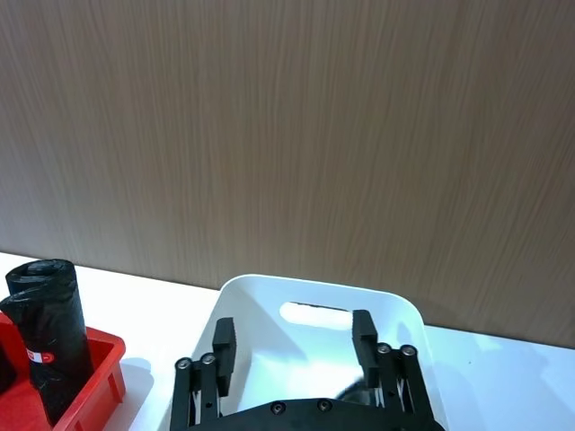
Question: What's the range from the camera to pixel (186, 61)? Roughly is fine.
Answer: That's 14 in.

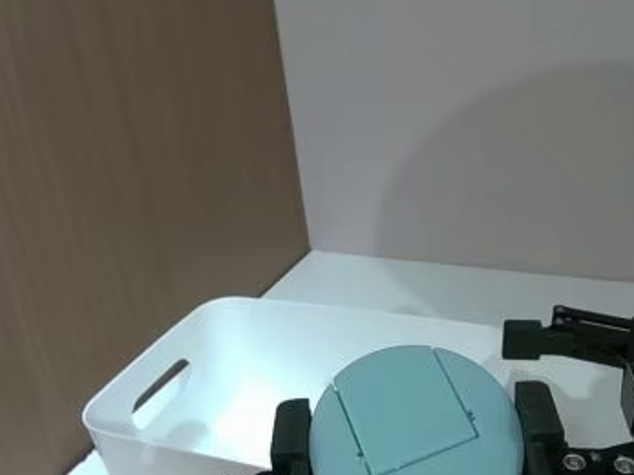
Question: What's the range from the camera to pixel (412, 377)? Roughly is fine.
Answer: That's 7 in.

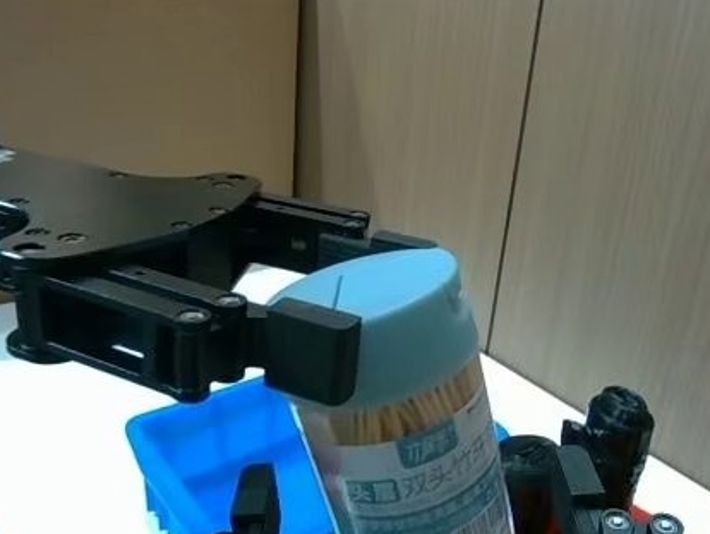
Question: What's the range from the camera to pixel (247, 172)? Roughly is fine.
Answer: That's 38 in.

